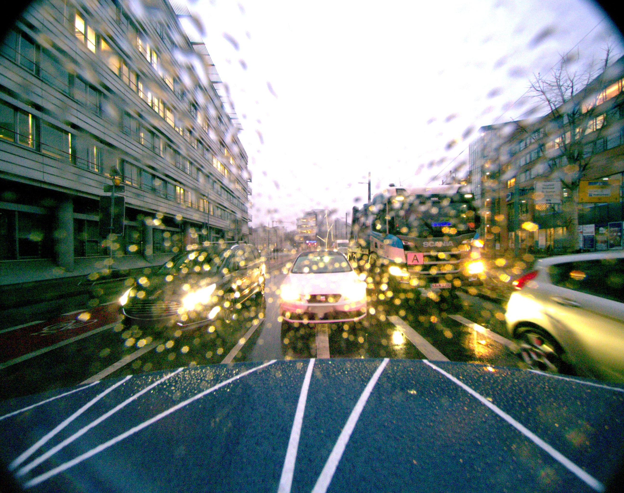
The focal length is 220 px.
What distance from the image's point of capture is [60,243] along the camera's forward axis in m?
10.8

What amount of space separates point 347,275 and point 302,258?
1.57m

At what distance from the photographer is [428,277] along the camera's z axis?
5.37m

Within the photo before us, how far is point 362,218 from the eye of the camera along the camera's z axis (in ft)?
31.4

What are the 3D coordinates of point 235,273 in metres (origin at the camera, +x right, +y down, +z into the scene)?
(-1.78, 0.55, 4.99)

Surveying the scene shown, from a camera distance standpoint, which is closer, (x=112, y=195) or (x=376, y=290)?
(x=376, y=290)

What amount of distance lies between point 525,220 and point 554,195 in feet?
95.9

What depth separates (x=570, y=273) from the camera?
7.45ft

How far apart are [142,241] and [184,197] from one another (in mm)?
6349

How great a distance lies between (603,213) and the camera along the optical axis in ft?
66.8

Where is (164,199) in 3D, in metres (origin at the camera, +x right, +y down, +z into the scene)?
(-12.26, -4.03, 18.04)

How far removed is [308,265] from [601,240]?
44.9 meters

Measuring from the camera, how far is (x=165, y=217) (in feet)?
61.7

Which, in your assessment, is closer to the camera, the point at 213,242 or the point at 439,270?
the point at 439,270

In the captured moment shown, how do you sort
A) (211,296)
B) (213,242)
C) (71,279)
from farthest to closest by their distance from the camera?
(213,242)
(71,279)
(211,296)

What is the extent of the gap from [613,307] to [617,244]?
43.4 metres

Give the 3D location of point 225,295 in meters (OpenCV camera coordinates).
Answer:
(-1.74, 0.91, 4.34)

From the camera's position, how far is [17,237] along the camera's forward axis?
9608mm

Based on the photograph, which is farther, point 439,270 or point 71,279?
point 71,279

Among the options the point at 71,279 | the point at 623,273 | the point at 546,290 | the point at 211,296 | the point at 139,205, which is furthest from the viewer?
the point at 139,205

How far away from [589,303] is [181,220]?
24.7 meters

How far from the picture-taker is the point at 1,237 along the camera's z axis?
9.21m

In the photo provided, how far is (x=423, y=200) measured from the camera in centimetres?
536
